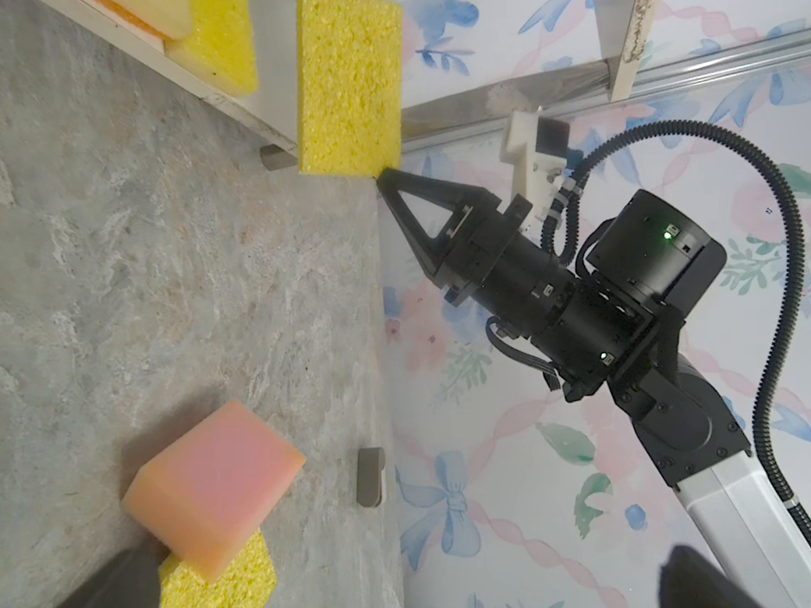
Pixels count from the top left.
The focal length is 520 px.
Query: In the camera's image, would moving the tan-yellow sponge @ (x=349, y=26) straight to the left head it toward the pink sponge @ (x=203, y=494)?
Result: Yes.
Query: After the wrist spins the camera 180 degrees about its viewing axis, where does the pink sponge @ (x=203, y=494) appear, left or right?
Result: Right.
